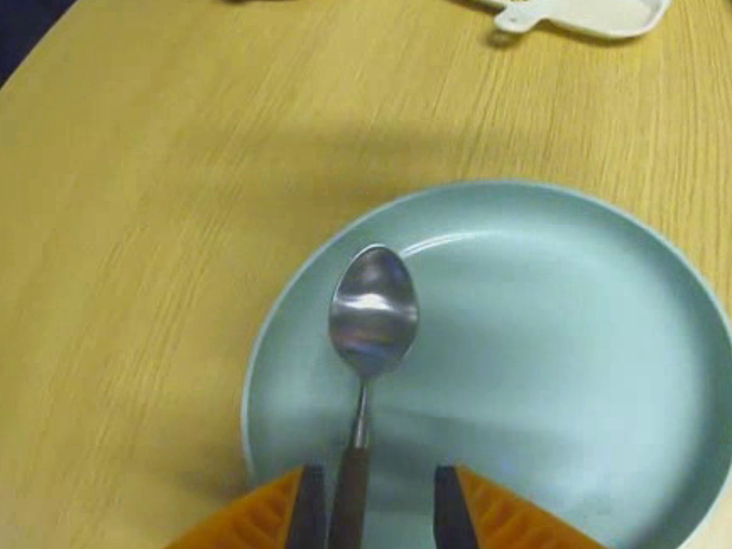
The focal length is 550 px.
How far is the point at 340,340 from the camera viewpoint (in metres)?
0.236

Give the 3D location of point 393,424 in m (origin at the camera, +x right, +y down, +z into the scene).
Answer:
(0.011, 0.073, 0.226)

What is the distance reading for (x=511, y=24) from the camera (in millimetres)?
298

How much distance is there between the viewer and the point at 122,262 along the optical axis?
30.4 centimetres

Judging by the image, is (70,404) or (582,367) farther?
(70,404)

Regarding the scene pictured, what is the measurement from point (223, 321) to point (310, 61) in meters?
0.206

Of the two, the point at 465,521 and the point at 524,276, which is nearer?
the point at 465,521

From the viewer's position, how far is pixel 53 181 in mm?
352

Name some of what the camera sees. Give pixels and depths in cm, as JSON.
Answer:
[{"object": "spoon", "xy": [367, 320], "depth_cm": 23.6}, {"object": "pale green plate", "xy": [570, 362], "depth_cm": 22.2}, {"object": "round wooden table", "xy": [97, 190], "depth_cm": 33.6}]

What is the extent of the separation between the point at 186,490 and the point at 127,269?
0.147 meters

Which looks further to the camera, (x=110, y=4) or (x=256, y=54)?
(x=110, y=4)

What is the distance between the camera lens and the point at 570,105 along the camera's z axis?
285mm

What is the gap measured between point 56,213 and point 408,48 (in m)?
0.268

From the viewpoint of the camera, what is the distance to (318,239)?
281 millimetres

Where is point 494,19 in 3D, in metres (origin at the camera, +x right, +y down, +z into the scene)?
(0.085, -0.196, 0.328)

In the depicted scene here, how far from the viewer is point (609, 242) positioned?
0.762 ft

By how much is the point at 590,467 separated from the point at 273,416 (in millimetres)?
134

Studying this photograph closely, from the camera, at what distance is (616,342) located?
22.0 cm
